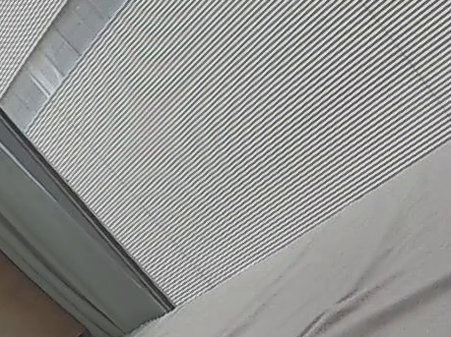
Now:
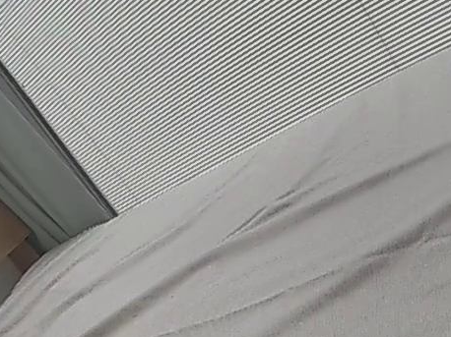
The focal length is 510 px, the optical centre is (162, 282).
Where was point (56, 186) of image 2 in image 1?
[107, 282]
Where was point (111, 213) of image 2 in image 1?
[166, 307]
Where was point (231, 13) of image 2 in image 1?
[274, 89]
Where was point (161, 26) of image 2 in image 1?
[203, 109]
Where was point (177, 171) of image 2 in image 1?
[233, 259]
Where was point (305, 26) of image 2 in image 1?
[353, 94]
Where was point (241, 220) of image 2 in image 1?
[300, 328]
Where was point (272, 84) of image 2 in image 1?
[324, 161]
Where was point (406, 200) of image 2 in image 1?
out of view
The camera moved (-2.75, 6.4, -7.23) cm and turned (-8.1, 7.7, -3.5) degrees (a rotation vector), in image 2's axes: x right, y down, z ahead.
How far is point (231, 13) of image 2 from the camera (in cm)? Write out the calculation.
In image 1: (274, 89)
Lens distortion: too large to triangulate
Depth by eye ≈ 111.2 cm
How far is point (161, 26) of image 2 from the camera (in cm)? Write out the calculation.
In image 1: (203, 109)
Lens distortion: too large to triangulate
Depth by eye ≈ 118.8 cm
